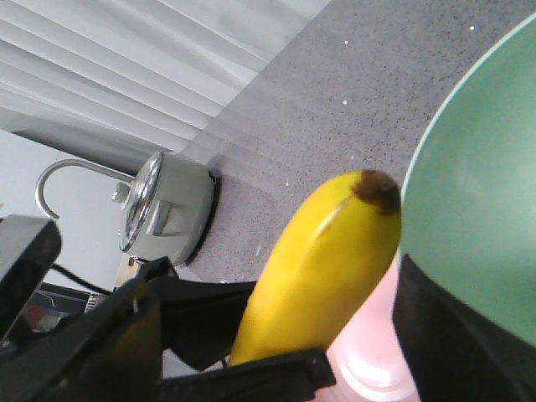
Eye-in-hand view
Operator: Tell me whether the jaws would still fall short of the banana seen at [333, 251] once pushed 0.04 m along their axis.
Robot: no
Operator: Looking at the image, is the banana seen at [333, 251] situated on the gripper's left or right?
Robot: right
